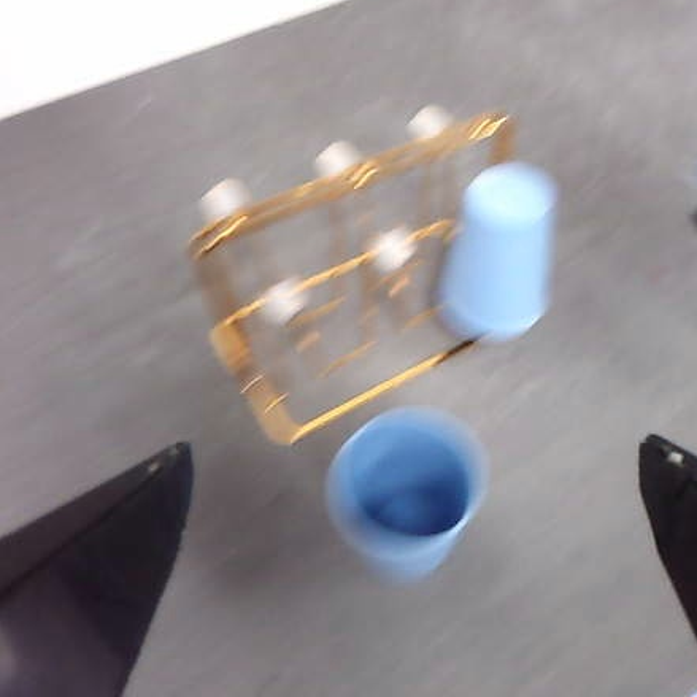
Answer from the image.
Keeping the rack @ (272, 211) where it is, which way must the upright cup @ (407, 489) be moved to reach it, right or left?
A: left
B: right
A
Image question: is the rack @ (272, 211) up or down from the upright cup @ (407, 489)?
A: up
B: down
A
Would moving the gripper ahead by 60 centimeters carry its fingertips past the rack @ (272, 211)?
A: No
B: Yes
B
